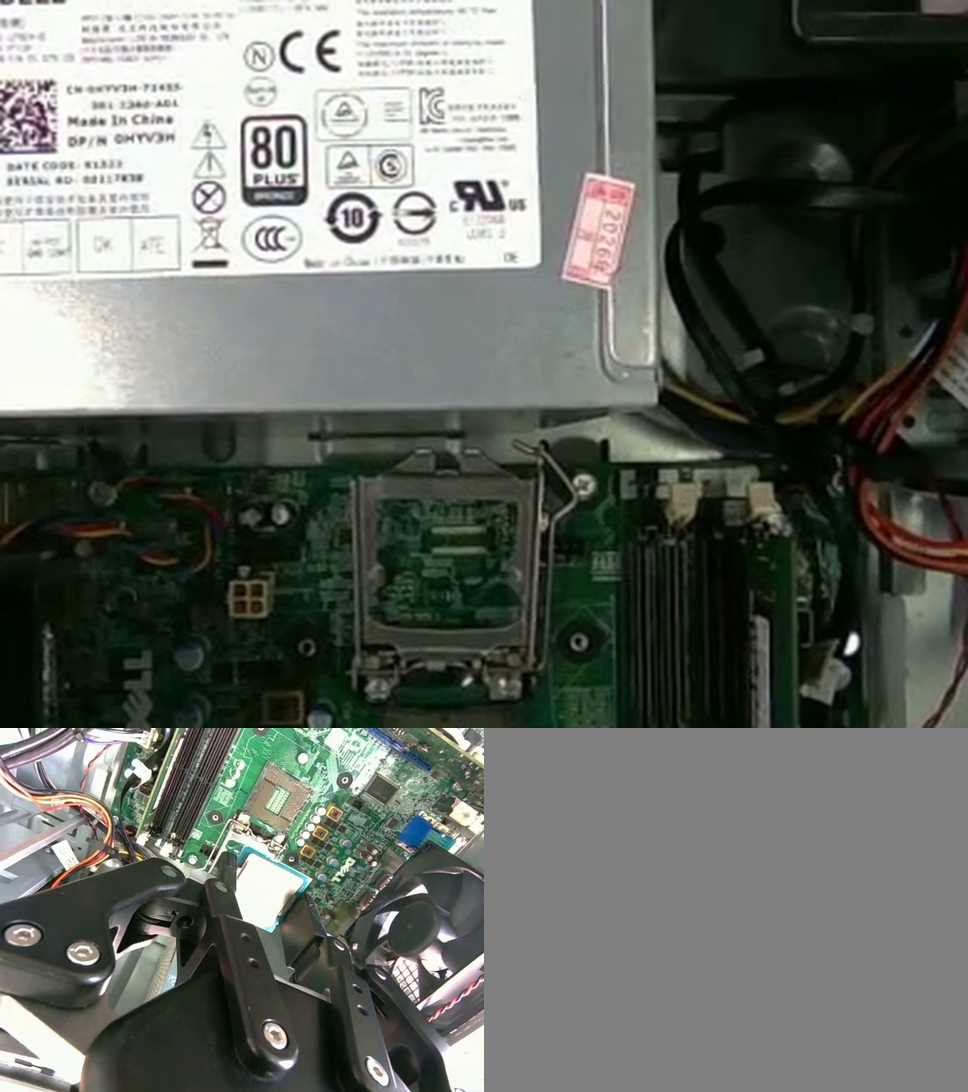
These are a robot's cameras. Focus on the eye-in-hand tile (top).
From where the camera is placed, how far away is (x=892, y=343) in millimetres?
286

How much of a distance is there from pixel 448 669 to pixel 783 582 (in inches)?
3.58

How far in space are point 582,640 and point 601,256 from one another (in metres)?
0.162

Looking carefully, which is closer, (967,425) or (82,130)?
(82,130)

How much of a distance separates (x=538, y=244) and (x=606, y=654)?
16.9 cm

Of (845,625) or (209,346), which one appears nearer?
(209,346)

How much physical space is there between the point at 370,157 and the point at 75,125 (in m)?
0.040

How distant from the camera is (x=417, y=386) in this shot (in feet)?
0.429

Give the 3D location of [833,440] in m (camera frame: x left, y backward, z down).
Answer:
(-0.088, -0.250, 0.020)

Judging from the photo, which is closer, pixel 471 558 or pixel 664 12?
pixel 664 12

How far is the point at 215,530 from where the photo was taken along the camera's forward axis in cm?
26.4

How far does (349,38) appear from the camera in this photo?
0.441ft

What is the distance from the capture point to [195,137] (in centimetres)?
13.2

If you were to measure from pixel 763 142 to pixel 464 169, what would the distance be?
7.32 inches

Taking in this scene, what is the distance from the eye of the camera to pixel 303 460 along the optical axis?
26.9cm

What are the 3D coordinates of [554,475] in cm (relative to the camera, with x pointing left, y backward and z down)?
(-1.9, -27.2, 3.1)

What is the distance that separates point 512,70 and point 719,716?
0.196 metres

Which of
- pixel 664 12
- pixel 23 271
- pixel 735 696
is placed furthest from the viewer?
pixel 735 696

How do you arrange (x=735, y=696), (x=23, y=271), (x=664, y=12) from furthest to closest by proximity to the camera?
(x=735, y=696) > (x=664, y=12) > (x=23, y=271)

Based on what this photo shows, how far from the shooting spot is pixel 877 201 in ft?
0.929

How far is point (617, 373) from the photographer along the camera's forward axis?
5.24 inches

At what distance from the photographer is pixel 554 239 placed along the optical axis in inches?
5.27

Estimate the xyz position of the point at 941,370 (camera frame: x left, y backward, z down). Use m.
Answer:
(-0.112, -0.244, 0.002)
